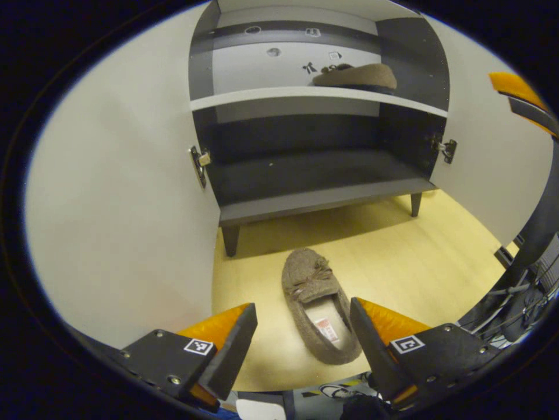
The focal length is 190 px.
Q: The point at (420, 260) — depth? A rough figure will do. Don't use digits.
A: twenty-six centimetres
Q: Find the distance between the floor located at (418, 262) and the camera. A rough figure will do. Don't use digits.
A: twenty-six centimetres
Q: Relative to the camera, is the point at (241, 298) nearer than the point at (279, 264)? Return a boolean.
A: true
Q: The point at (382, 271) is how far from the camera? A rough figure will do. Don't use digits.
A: twenty-six centimetres
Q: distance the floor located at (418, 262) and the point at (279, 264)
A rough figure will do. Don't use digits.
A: twenty-six centimetres
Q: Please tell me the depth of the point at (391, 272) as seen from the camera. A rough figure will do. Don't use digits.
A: twenty-five centimetres
